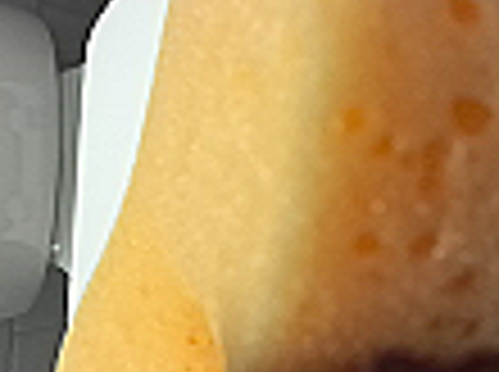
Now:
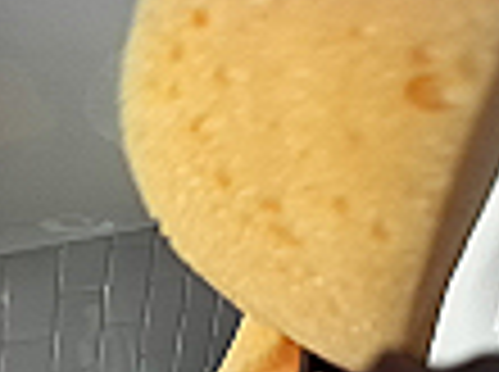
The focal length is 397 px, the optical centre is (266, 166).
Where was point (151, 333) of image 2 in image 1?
out of view
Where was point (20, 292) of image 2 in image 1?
out of view
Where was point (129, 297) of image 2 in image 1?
out of view
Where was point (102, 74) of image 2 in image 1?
out of view
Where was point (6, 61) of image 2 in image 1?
out of view
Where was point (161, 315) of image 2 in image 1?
out of view
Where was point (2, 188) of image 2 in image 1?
out of view
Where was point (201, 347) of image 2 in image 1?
out of view
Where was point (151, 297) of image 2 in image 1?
out of view
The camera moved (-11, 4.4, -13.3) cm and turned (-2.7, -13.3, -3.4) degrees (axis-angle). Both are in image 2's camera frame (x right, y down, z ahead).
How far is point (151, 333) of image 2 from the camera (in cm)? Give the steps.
Same point in image 1: out of view, so can't triangulate
Depth: about 81.4 cm
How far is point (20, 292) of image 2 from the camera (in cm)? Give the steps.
Same point in image 1: out of view, so can't triangulate
Depth: about 64.8 cm
